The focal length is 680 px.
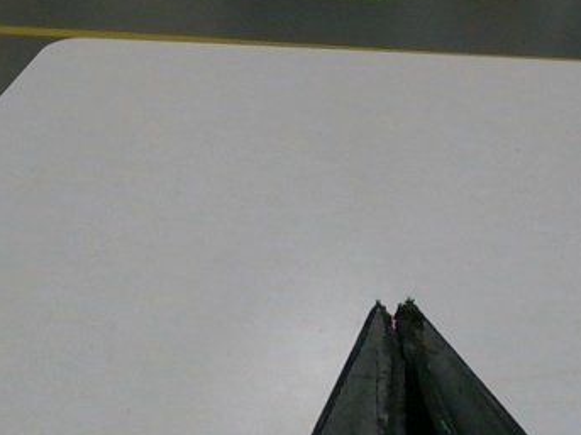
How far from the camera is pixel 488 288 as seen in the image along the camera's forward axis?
376 mm

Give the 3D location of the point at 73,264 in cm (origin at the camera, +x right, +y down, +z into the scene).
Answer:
(-12.2, 2.6, 38.8)

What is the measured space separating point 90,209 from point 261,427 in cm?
20.0

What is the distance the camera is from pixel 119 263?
1.277 feet

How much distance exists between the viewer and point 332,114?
0.539 m

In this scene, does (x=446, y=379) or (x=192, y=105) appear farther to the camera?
(x=192, y=105)

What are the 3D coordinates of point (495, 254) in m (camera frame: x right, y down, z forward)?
(0.123, 0.022, 0.400)

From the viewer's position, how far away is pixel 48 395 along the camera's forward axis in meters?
0.313

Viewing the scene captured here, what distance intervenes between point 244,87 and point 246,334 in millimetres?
285

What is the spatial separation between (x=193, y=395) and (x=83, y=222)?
15.7 cm

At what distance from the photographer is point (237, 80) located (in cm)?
58.3

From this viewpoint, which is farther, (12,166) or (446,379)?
(12,166)

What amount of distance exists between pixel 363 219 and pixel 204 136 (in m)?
0.151

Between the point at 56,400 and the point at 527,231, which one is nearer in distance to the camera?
the point at 56,400

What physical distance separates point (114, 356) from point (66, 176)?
0.173m

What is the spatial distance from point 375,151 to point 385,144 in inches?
0.49

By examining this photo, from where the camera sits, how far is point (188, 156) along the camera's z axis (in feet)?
1.587

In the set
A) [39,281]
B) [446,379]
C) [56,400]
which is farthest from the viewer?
[39,281]

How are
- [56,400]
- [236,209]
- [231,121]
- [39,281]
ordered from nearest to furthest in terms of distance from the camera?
[56,400] < [39,281] < [236,209] < [231,121]

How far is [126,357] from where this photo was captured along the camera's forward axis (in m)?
0.331

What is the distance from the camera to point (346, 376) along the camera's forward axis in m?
0.083

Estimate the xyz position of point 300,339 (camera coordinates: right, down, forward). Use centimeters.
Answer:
(0.5, 6.1, 34.2)

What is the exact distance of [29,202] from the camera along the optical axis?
1.433ft
